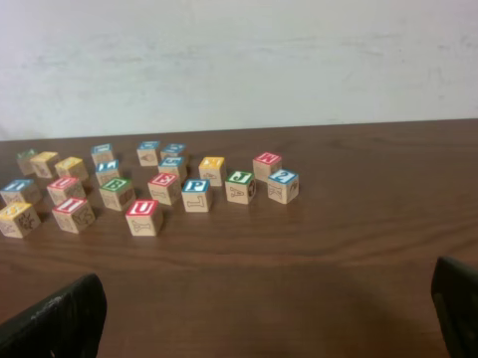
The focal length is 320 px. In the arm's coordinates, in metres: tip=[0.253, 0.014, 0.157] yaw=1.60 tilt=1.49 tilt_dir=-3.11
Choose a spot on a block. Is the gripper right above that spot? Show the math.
Block: pixel (143, 215)
Where the gripper would land: below the picture
Offset right in the picture ≈ -0.135 m
Offset up in the picture ≈ 0.227 m
Picture right, in the arm's axes = (cos(yaw), sin(yaw)) = (cos(1.60), sin(1.60)) = (-0.029, 1.000)
Picture up, in the arm's axes = (-sin(yaw), cos(yaw)) = (-1.000, -0.029)
Move = offset right × picture right + offset up × picture up = -0.135 × (-0.029, 1.000) + 0.227 × (-1.000, -0.029) = (-0.223, -0.142) m
Target = tip + move = (0.253, 0.014) + (-0.223, -0.142) = (0.030, -0.128) m
Length of the move = √((-0.223)² + (-0.142)²) = 0.264 m
Lined up (within 0.02 m)? 0.264 ≥ 0.02, so no
